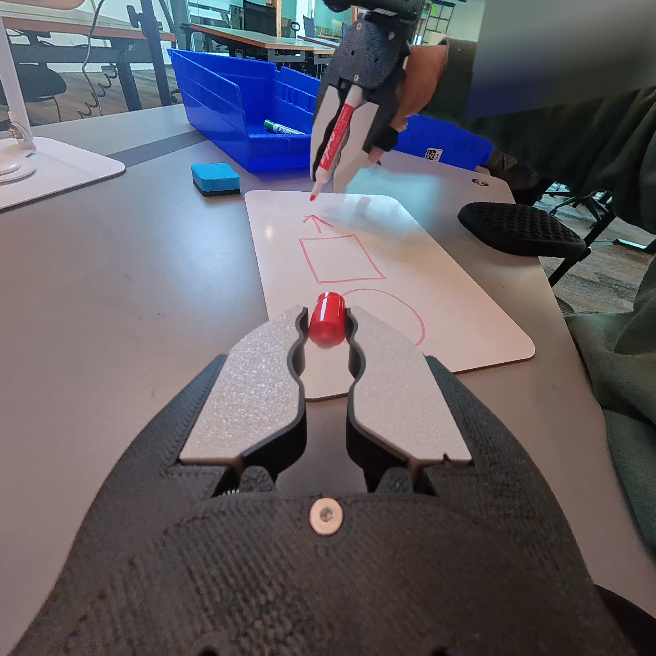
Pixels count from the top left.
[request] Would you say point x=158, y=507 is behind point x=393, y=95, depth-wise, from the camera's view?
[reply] no
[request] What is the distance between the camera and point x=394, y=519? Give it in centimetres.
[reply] 4.9cm
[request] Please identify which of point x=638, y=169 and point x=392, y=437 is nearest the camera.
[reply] point x=392, y=437
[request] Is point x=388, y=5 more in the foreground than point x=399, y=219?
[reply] yes
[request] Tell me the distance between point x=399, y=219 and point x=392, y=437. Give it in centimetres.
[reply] 37.8cm
